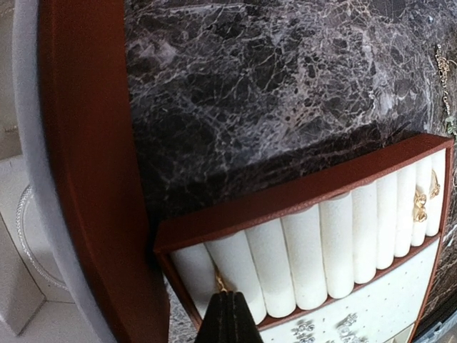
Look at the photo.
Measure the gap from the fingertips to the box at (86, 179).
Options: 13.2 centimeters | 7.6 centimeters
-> 7.6 centimeters
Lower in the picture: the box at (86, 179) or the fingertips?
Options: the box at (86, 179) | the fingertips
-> the fingertips
